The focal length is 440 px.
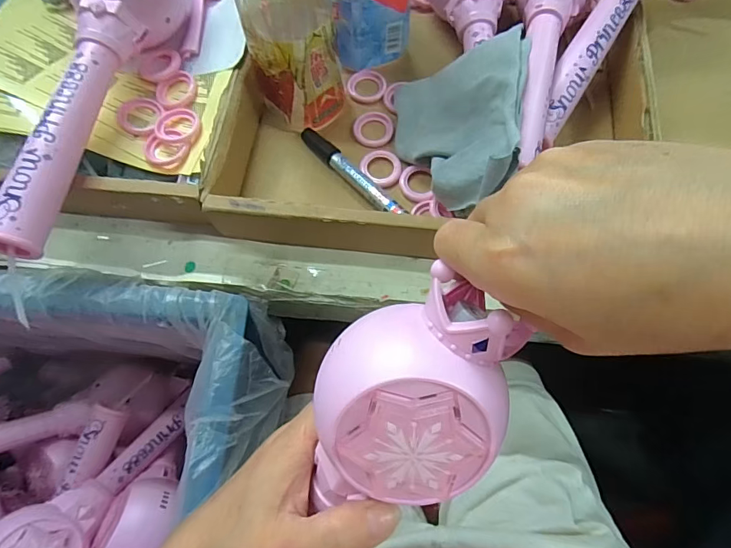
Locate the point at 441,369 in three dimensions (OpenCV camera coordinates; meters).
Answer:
(0.031, 0.038, 0.177)

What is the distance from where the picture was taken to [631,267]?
0.121 m

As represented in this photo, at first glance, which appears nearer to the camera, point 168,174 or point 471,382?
point 471,382

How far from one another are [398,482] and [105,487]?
1.361ft

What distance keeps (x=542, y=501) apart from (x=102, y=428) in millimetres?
450

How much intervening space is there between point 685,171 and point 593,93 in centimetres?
35.3

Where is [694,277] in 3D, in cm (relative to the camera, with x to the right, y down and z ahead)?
(8.8, 0.1, 11.4)

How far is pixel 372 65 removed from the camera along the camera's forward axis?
0.431 meters

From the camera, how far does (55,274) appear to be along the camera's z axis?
1.163 ft

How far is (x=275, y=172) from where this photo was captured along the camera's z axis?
40.7 cm

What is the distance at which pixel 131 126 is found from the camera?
1.300 feet

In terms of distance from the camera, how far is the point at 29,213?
30.9 centimetres

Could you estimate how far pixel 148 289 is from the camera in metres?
0.345

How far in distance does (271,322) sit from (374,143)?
0.183 m

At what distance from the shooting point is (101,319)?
13.70 inches

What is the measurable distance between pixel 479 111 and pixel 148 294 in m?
0.299

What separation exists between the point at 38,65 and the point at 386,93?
0.296 m

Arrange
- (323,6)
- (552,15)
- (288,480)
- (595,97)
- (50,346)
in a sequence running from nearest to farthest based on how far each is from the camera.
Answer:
(288,480) → (323,6) → (552,15) → (595,97) → (50,346)

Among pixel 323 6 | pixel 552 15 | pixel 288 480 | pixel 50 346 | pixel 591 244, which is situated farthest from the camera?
pixel 50 346

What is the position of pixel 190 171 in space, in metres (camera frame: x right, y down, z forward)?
(-0.146, -0.086, 0.382)

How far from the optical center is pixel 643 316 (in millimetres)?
125

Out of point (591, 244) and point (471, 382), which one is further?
point (471, 382)

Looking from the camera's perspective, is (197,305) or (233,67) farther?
(233,67)
